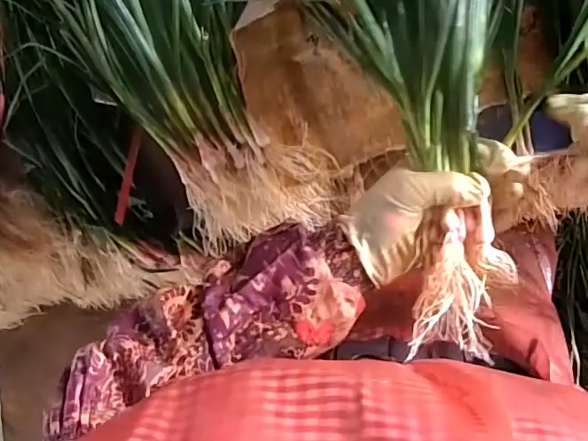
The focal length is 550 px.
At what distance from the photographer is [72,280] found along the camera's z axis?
0.891 metres

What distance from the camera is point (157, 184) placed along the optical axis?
627 millimetres

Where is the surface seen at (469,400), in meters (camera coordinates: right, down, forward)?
(0.080, 0.086, 0.238)

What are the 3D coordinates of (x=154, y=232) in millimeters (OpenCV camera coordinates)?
(-186, 17, 708)

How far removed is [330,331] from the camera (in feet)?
1.201

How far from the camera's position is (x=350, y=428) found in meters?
0.224

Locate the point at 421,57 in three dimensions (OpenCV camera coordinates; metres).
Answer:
(0.090, -0.118, 0.374)

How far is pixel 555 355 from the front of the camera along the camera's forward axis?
493mm

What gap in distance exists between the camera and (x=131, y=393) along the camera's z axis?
322 mm

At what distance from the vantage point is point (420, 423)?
0.222 meters

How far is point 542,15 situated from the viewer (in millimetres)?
479

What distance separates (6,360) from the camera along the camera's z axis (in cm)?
168.3
